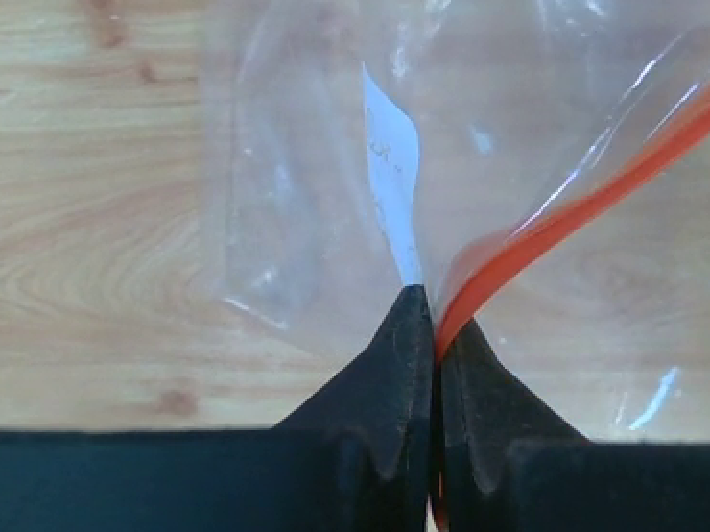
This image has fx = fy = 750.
Question: Is it the case that the white label seen at (x=390, y=168) is closer to the camera than the spot at (x=423, y=300)?
Answer: Nope

Question: If I'm looking through this camera, how far away is the spot at (x=446, y=108) in cm?
Answer: 31.3

Question: How far off is the spot at (x=47, y=290) from whoever took this picture in cm?
Answer: 33.6

Question: how far is the spot at (x=407, y=390) from the bag seen at (x=582, y=4) in real life
Use cm.
Answer: 25.9

Question: Need the farther of the spot at (x=691, y=310) and the spot at (x=407, y=390) from the camera.
Answer: spot at (x=691, y=310)

